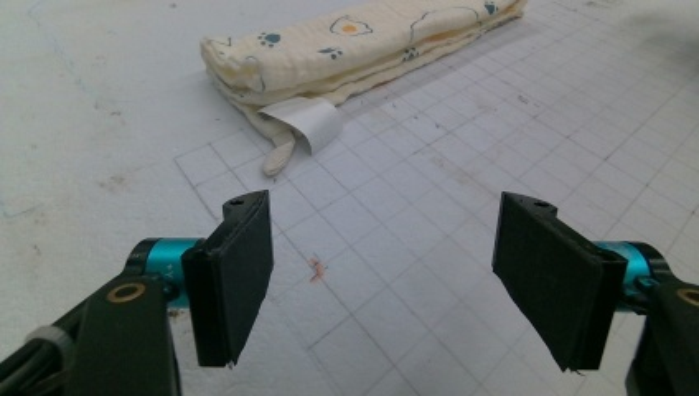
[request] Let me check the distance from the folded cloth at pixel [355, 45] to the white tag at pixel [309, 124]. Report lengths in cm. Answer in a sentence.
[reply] Between the folded cloth at pixel [355, 45] and the white tag at pixel [309, 124], the distance is 6.7 cm.
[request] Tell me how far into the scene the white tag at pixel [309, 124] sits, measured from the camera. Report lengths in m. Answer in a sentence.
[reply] The white tag at pixel [309, 124] sits 0.191 m from the camera.
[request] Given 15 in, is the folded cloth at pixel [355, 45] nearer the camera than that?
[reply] Yes
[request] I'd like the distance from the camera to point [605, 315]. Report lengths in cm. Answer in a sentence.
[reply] The z-distance from the camera to point [605, 315] is 6.9 cm.
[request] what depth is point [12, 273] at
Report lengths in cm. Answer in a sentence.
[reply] From the lens, point [12, 273] is about 13.9 cm away.
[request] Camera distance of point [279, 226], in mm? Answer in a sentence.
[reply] Relative to the camera, point [279, 226] sits at a depth of 164 mm.
